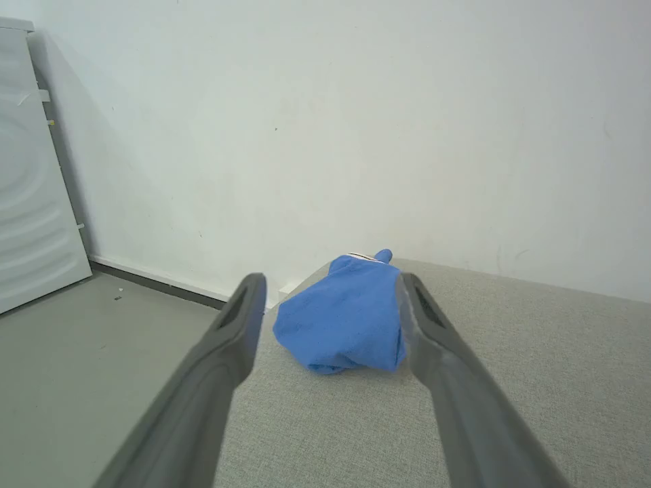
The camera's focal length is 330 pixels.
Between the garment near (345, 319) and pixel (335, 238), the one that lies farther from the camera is pixel (335, 238).
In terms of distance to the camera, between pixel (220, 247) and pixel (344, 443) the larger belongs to pixel (220, 247).
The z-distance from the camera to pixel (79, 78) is 42 in.
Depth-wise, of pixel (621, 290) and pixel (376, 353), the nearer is pixel (376, 353).
